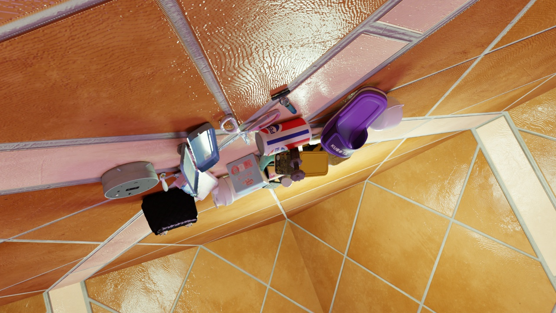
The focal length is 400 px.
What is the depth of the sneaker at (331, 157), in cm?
133.8
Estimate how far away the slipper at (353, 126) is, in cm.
106.2
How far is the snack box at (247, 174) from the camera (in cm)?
121.2
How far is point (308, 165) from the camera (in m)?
1.118
